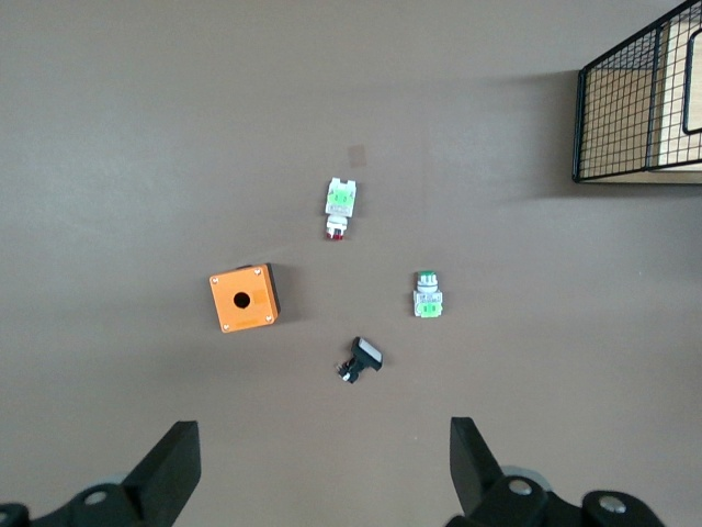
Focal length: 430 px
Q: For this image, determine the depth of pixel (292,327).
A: Looks like 62.8 cm.
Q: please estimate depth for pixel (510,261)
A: That's 62.4 cm.
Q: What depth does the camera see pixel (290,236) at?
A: Looks like 61.2 cm.
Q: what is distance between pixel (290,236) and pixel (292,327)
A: 13.4 cm or so.
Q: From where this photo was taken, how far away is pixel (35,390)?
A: Pixel (35,390) sits about 62.9 cm away.
